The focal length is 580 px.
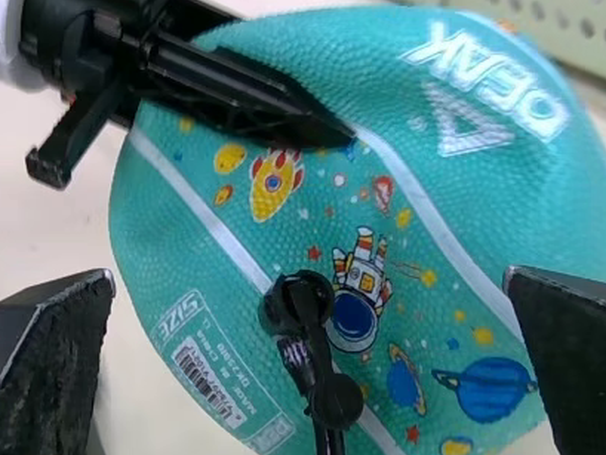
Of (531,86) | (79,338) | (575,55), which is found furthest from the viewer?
(575,55)

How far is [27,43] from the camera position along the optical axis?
17.6 cm

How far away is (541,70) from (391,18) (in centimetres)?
4.7

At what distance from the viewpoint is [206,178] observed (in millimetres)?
196

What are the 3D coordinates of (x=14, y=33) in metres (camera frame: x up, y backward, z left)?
(0.060, -0.173, 0.089)

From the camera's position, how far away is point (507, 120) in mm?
165

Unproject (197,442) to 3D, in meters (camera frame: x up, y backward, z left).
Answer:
(-0.090, -0.236, 0.044)

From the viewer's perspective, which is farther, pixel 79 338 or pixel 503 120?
pixel 503 120

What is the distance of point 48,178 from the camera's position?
0.170 m

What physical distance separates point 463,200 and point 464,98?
0.095 feet

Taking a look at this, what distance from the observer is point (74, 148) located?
0.568ft

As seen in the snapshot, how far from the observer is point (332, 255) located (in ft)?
0.602

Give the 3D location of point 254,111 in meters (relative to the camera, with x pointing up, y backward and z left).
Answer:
(0.037, -0.188, 0.016)

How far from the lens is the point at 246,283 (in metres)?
0.184

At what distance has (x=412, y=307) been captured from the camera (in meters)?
0.170

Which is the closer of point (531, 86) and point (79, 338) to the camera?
point (79, 338)

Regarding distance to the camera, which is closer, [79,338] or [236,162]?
[79,338]

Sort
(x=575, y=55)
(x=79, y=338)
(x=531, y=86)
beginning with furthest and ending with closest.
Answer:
1. (x=575, y=55)
2. (x=531, y=86)
3. (x=79, y=338)

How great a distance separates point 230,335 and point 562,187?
0.104 m

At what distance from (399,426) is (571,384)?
88mm

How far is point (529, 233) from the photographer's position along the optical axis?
162mm

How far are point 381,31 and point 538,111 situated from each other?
5.3cm

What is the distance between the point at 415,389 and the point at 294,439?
0.131 ft
